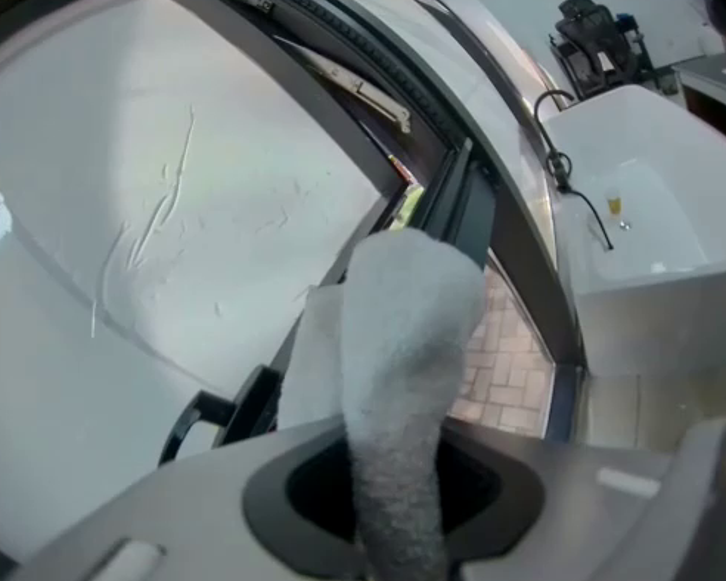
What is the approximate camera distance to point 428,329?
0.089m

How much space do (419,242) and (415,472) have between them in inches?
4.02

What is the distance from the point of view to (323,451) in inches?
2.65

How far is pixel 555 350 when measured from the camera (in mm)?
564

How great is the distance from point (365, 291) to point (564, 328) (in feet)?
2.286

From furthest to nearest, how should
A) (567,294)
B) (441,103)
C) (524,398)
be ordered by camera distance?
(524,398)
(567,294)
(441,103)

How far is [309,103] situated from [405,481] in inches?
16.99

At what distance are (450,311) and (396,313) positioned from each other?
2.5 centimetres

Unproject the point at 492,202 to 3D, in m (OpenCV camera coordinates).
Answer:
(0.198, -0.139, 0.304)

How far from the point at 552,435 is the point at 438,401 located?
81.5 centimetres

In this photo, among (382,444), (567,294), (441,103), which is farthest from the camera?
(567,294)

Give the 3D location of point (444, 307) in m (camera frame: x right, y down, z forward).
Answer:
(0.036, 0.007, 0.094)

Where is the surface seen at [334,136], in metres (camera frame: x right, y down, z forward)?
(-0.047, -0.247, 0.318)

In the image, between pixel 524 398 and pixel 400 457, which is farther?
pixel 524 398

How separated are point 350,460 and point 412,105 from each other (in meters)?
0.380

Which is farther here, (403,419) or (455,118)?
(455,118)

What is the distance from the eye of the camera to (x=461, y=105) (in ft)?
0.865

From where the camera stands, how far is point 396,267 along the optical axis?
3.99 inches

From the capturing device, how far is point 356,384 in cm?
8.6

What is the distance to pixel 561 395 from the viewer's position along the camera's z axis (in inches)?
21.40

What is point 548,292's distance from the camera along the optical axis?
1.435 feet

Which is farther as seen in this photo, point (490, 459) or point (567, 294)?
point (567, 294)

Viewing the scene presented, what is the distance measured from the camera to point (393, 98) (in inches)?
10.05
